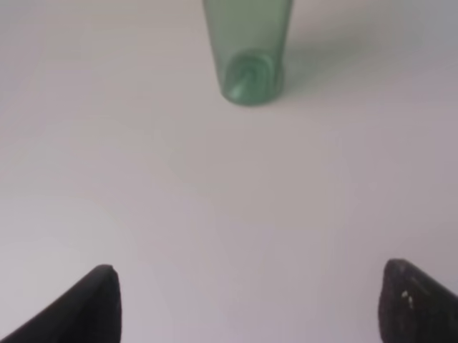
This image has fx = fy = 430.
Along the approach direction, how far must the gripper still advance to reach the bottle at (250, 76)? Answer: It's 0.262 metres.
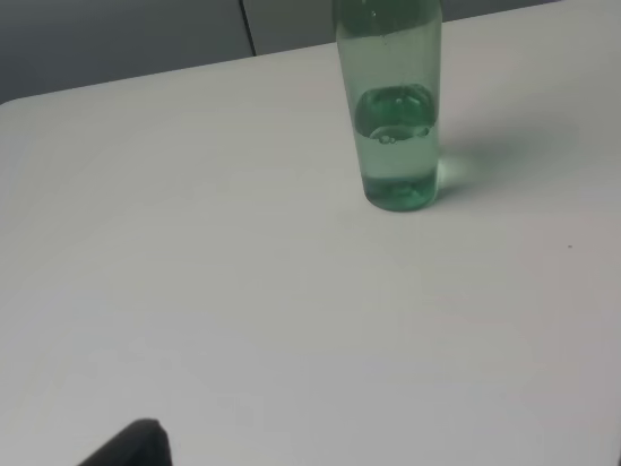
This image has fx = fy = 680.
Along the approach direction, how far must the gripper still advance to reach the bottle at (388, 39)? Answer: It's 0.318 metres.
